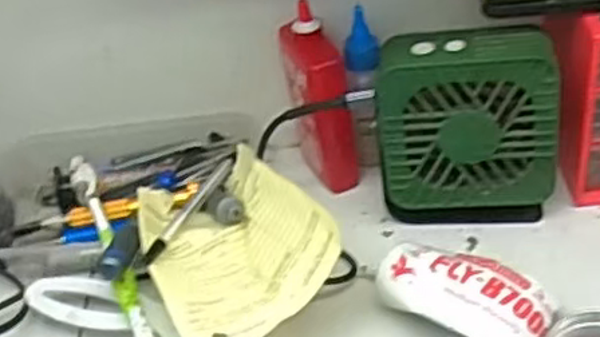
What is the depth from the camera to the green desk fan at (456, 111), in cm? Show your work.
Opposite edges: (466, 29), (466, 222)
Actual span across the view: about 11.1 cm
Span in pixels = 222 - 29 = 193 px
Focal length: about 820 px
Distance = focal length * actual span / span in pixels = 820 * 11.1 / 193 = 47.2 cm
